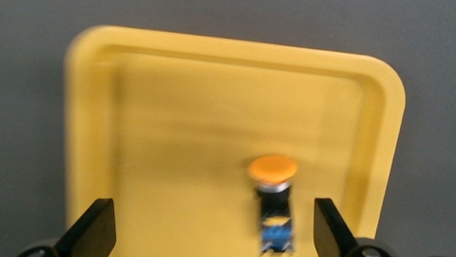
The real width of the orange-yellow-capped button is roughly 1.5 in.
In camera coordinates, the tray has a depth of 11.9 in.
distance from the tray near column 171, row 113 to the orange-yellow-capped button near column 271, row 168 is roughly 3.9 in
